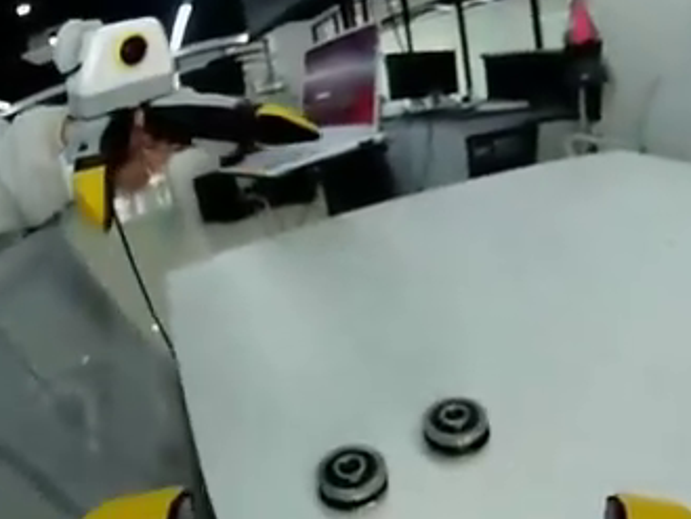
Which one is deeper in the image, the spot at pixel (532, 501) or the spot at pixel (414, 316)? the spot at pixel (414, 316)
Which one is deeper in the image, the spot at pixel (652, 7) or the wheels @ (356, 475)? the spot at pixel (652, 7)
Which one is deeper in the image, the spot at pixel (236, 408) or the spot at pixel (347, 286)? the spot at pixel (347, 286)
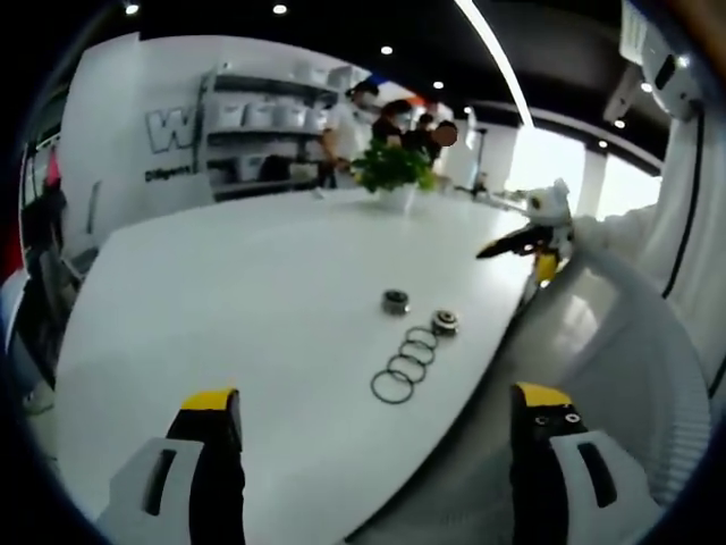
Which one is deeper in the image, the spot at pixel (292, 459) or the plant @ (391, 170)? the plant @ (391, 170)
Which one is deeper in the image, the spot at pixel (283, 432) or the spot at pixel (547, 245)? the spot at pixel (547, 245)
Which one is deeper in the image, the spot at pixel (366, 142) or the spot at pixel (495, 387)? the spot at pixel (366, 142)
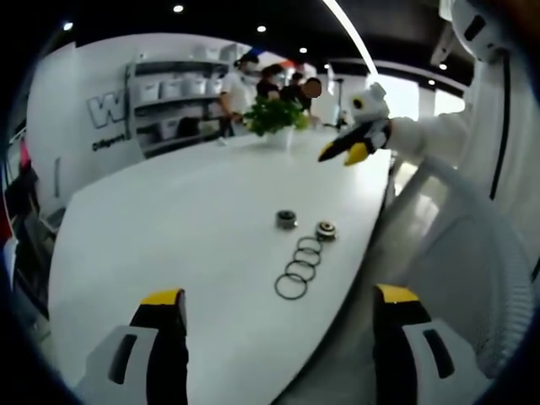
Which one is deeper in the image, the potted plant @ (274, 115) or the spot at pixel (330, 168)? the potted plant @ (274, 115)
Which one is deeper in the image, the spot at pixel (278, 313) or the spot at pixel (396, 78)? the spot at pixel (396, 78)
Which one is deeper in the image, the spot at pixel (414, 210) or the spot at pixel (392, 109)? the spot at pixel (392, 109)
